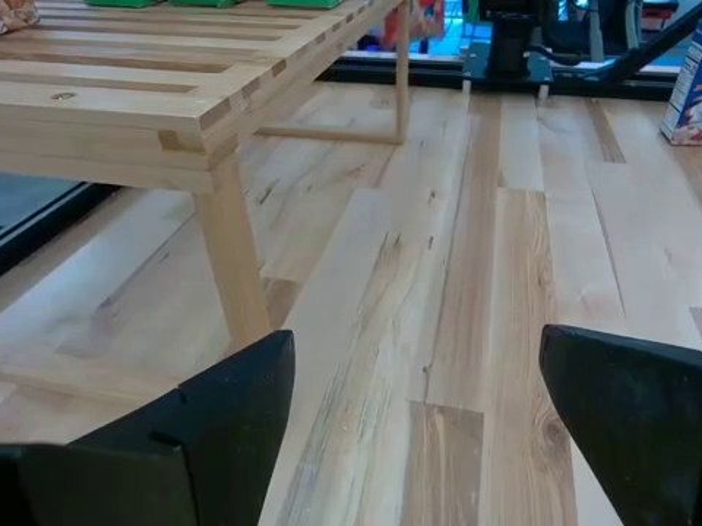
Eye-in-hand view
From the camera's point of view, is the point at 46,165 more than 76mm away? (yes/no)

yes

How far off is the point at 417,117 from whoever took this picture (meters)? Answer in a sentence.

The estimated depth of the point at 417,117 from the camera is 0.613m.

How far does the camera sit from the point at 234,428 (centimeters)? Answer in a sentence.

Along the camera's viewing axis, the point at 234,428 is 7.5cm out.

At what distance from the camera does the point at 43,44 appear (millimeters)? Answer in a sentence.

Relative to the camera, the point at 43,44 sits at a depth of 233mm.

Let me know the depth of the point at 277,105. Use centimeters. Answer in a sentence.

The estimated depth of the point at 277,105 from the camera is 20.2cm.

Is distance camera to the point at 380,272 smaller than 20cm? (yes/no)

no

